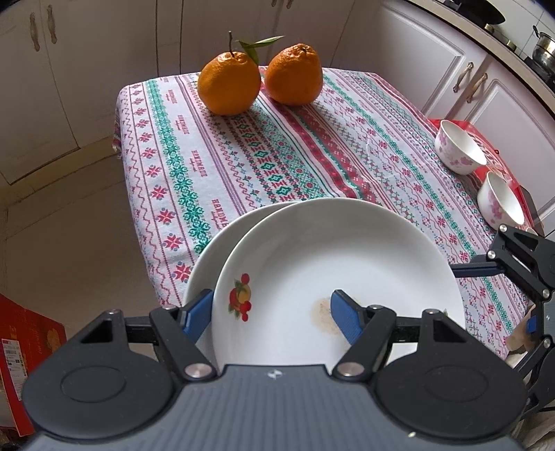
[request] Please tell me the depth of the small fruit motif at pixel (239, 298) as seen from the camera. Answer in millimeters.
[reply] 147 mm
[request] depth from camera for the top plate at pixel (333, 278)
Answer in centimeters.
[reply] 17.8 cm
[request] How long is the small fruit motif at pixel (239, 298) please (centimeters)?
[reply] 2.3 cm
